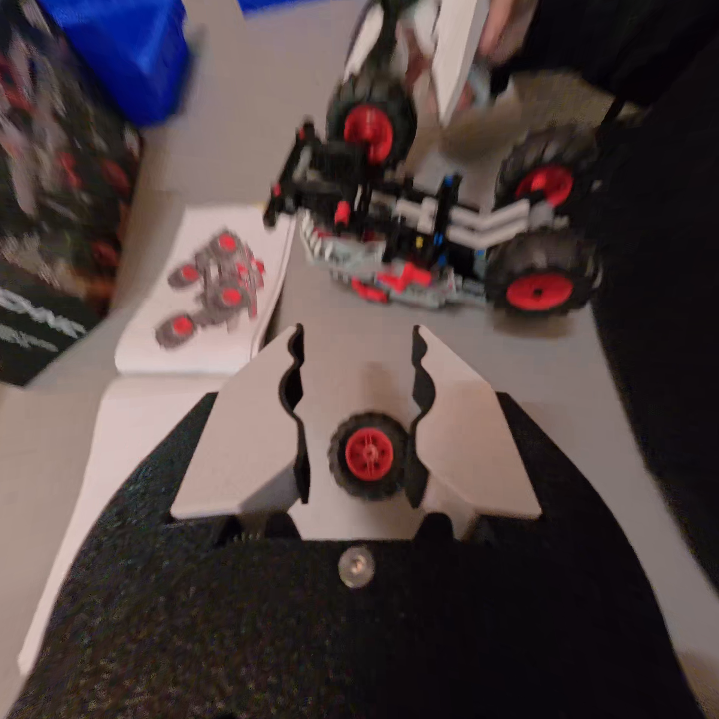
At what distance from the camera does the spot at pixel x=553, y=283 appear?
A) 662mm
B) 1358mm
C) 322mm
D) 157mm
D) 157mm
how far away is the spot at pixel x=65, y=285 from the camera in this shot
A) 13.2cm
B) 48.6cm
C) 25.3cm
C) 25.3cm
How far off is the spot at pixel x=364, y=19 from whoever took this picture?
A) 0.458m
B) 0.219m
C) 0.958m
B) 0.219m
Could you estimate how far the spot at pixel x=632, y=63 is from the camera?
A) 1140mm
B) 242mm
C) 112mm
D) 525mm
B) 242mm
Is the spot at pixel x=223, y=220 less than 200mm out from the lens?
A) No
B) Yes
A) No
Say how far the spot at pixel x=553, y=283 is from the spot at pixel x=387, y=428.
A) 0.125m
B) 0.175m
A) 0.125m
